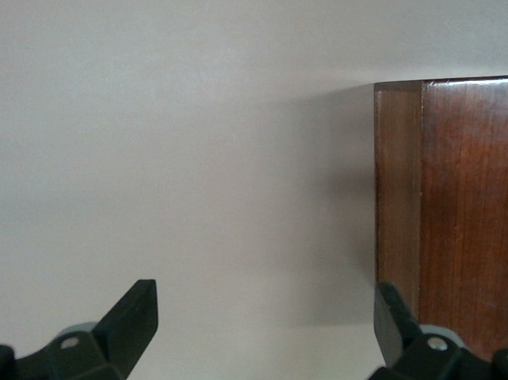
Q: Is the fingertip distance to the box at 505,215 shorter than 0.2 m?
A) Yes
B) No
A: B
